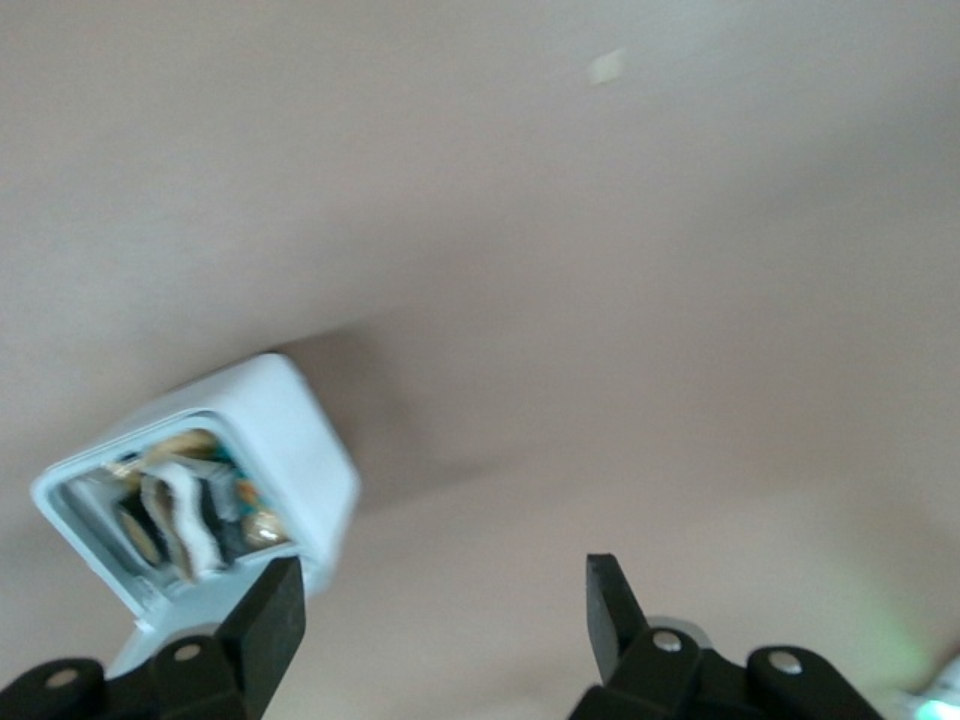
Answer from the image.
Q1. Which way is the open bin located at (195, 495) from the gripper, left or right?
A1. Left, I think.

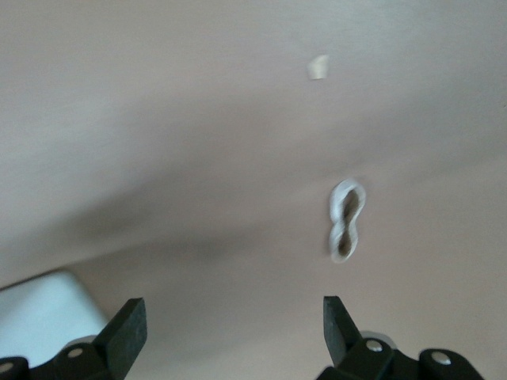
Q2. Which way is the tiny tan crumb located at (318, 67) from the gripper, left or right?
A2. Right, I think.

